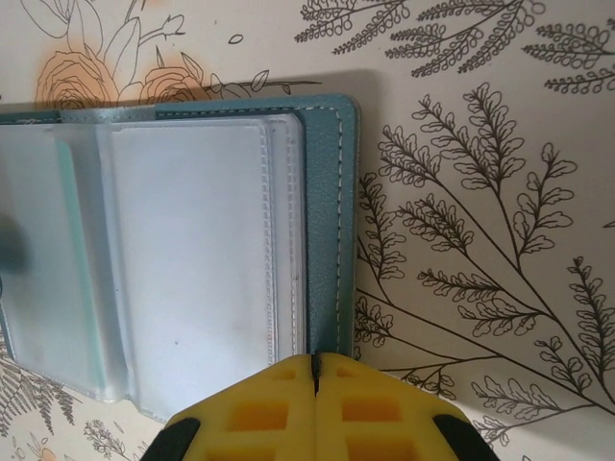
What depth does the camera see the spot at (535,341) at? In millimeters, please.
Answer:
82
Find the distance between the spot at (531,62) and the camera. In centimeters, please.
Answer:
7.2
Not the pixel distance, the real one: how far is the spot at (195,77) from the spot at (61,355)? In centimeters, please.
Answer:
11.6
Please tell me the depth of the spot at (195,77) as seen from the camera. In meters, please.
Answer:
0.101
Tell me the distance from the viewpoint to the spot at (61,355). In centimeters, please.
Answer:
14.0
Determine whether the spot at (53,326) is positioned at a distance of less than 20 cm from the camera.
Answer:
Yes
